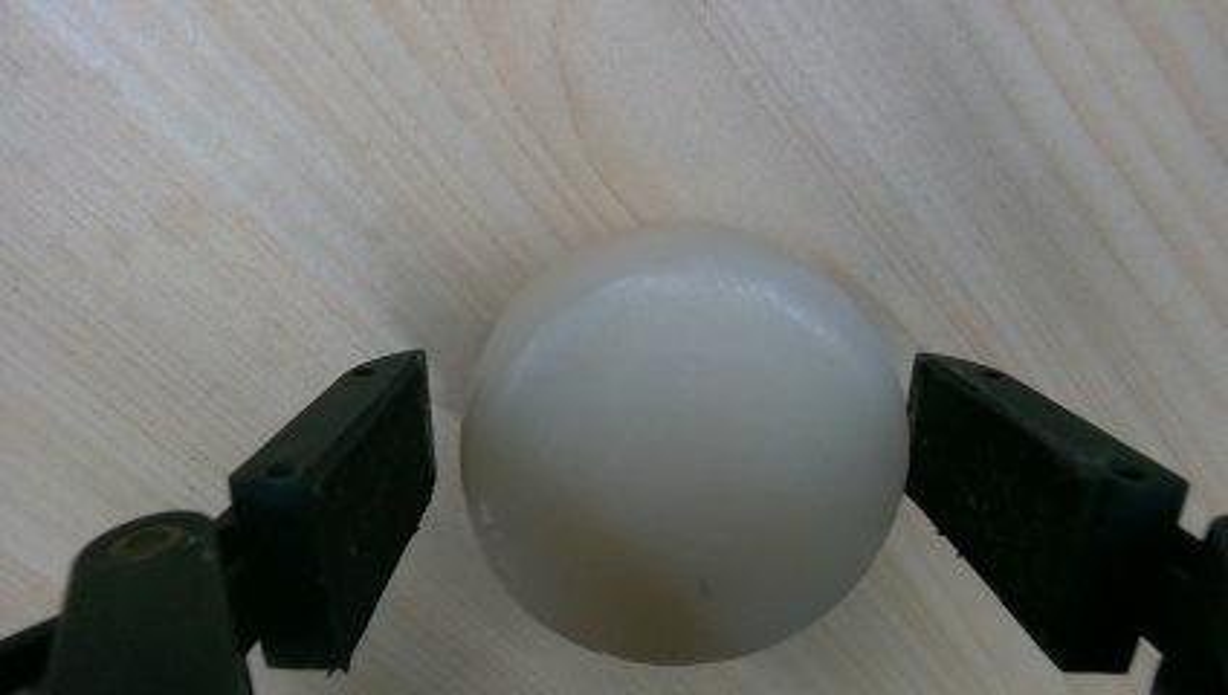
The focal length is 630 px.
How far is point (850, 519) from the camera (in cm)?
8.2
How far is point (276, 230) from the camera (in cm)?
10.8
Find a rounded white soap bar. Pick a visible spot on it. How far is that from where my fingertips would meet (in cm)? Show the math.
Where the fingertips would meet: pixel (662, 383), depth: about 11.2 cm
Rounded white soap bar: pixel (684, 432), depth: about 7.7 cm
Ahead = object depth - fingertip depth = 7.7 - 11.2 = -3.5 cm
Right of the fingertips: about 0.0 cm
Down from the fingertips: about 0.4 cm
Straight-line distance = sqrt(ahead^2 + right^2 + down^2) = sqrt((-3.5)^2 + 0.0^2 + 0.4^2) = 3.5 cm
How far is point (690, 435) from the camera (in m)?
0.08
